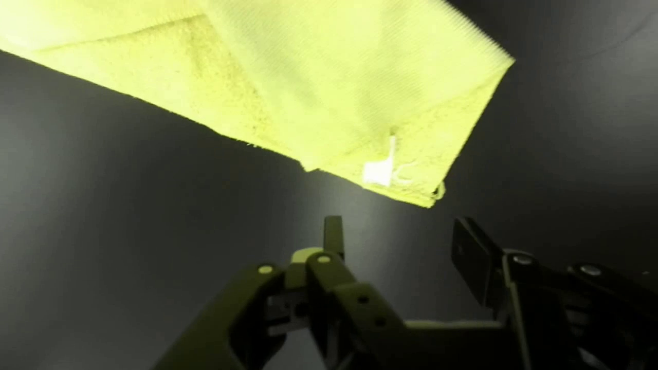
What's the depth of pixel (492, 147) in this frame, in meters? roughly 0.232m
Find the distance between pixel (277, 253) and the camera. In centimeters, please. roughly 32.6cm
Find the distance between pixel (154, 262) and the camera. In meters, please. roughly 0.371m
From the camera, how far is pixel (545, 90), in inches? roughly 8.1in
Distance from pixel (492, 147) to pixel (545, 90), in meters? roughly 0.042m
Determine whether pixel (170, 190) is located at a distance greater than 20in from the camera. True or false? false
